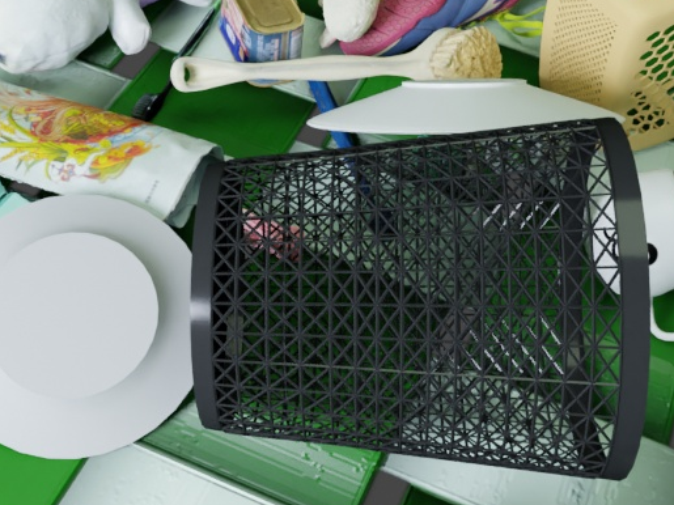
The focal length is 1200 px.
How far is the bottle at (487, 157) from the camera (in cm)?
93.5
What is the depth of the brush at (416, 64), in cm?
95.6
